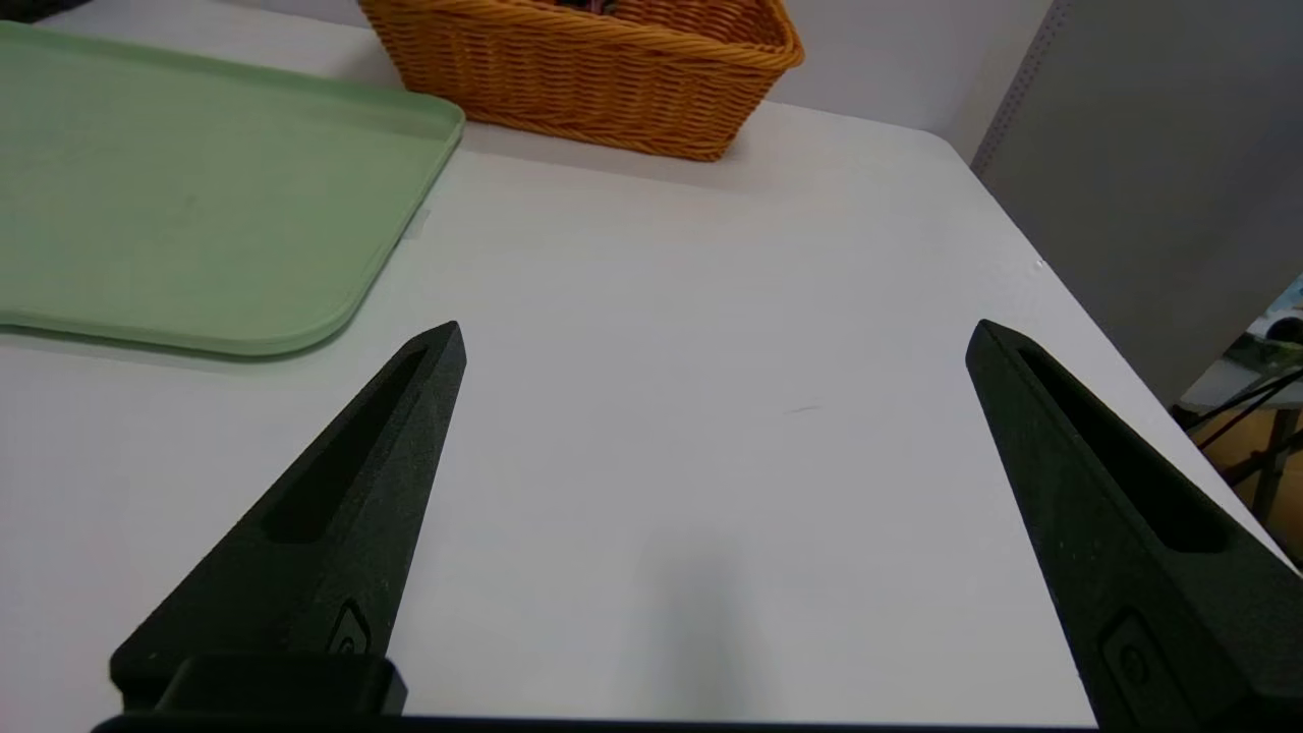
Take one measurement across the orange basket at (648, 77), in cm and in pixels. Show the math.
Real size ≈ 24.9 cm
Edges: (403, 80), (777, 80)
Apparent size = 777 - 403 = 374 px
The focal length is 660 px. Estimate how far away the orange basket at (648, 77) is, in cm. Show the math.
Depth = focal length × real size / apparent size = 660 × 24.9 / 374 = 43.9 cm
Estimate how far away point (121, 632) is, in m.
0.178
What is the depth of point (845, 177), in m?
0.501
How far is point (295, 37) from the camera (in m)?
0.519
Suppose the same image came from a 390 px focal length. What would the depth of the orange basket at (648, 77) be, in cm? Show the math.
Depth = focal length × real size / apparent size = 390 × 24.9 / 374 = 26.0 cm
